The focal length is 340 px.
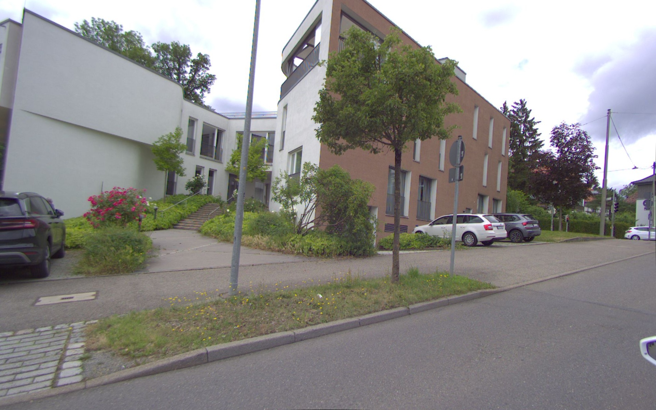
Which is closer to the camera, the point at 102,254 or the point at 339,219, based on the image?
the point at 102,254

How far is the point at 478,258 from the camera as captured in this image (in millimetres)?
10881

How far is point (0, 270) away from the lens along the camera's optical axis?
23.5ft

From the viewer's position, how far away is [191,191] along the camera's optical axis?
74.0 feet

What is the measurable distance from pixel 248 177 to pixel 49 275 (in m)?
8.09

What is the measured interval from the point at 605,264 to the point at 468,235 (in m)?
5.18

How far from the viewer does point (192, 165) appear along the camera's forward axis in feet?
80.7

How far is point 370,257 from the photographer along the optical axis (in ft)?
33.9

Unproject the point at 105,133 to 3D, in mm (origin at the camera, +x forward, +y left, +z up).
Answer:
(17539, 11745, 3698)

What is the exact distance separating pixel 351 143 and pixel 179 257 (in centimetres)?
597

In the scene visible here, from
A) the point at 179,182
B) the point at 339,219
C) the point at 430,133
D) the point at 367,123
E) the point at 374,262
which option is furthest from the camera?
the point at 179,182

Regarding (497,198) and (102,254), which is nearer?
(102,254)

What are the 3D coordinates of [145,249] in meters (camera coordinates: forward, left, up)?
(8.56, 4.72, -1.03)

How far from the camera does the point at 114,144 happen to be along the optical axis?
18.0 meters

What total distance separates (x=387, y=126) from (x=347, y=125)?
688 millimetres

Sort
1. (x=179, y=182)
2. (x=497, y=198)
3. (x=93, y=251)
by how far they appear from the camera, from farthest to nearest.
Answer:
(x=497, y=198) > (x=179, y=182) > (x=93, y=251)

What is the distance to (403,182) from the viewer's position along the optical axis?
65.0ft

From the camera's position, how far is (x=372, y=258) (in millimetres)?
10189

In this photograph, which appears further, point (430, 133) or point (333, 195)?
point (333, 195)

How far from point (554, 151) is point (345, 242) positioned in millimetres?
21157

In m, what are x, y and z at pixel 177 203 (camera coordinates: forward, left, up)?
(19.63, 8.91, 0.22)

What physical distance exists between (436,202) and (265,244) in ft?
47.4

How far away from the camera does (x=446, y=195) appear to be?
23.0 m
